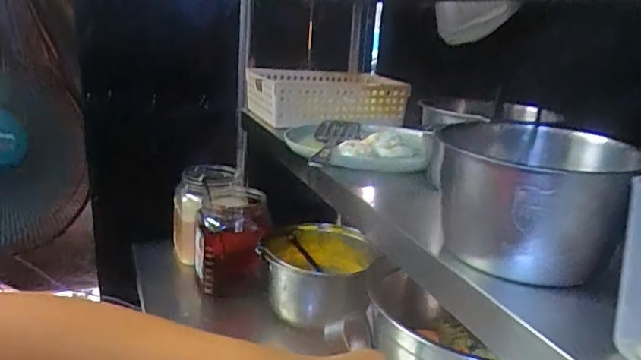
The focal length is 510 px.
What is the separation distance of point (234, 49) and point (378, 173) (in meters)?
0.479

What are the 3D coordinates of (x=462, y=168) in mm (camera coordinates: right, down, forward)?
(121, -9, 436)

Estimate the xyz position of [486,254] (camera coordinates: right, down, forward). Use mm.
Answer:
(136, 61, 420)

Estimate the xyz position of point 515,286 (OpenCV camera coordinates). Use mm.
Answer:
(159, 87, 420)

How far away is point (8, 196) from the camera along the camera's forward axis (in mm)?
1065

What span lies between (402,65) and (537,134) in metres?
0.781

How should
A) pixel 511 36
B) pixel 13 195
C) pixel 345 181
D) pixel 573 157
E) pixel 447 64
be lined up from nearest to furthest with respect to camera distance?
pixel 573 157
pixel 345 181
pixel 511 36
pixel 447 64
pixel 13 195

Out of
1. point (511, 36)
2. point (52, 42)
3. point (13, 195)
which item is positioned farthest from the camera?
point (52, 42)

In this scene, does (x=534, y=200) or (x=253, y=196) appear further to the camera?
(x=253, y=196)

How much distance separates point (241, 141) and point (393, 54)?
41.6 centimetres

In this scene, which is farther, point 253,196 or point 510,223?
point 253,196

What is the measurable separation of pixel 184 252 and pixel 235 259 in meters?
0.145

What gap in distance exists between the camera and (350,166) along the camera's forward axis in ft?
2.267

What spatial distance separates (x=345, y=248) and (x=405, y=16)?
52.5cm

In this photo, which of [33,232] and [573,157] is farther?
[33,232]

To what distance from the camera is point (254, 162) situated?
1.025 metres

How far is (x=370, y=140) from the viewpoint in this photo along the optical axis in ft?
2.492

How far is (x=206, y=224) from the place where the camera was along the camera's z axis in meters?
0.939

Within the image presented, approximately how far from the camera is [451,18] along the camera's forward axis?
860mm

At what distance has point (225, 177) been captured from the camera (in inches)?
41.83

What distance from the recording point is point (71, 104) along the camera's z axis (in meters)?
1.284

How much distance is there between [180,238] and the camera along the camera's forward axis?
1.019 metres
